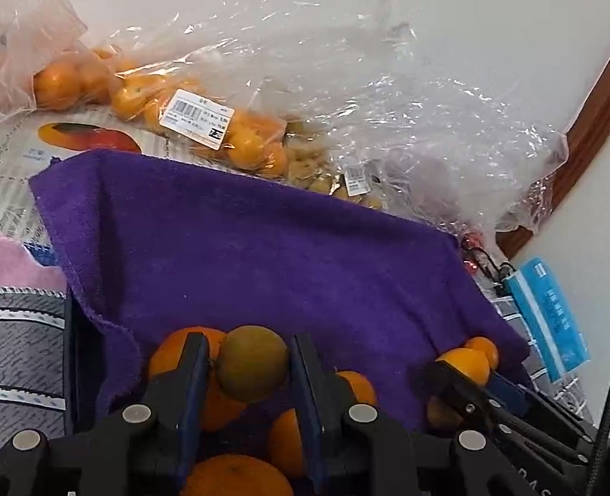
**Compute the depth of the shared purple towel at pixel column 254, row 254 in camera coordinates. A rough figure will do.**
Looks like 23 cm.

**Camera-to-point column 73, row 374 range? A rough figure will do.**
Roughly 10 cm.

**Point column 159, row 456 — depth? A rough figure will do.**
Close to 7 cm.

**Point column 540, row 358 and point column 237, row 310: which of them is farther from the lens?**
That would be point column 540, row 358.

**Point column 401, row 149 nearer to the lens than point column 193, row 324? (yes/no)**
No.

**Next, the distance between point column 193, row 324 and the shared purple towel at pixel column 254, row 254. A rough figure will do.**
7 cm

